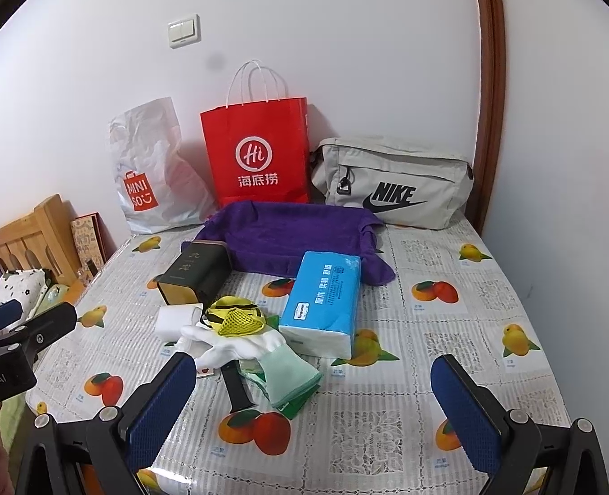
1. Report the depth value at the white glove at column 236, row 345.
The white glove at column 236, row 345 sits 11.5 inches from the camera.
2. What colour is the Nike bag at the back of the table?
The Nike bag is a light grey or off-white colour.
3. Looking at this photo, would you say the purple towel at column 294, row 234 is nearer to the camera than the blue tissue pack at column 324, row 302?
No
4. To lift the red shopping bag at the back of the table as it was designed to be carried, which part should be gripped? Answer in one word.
Handles
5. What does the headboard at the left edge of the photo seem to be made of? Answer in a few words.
Light-coloured wood
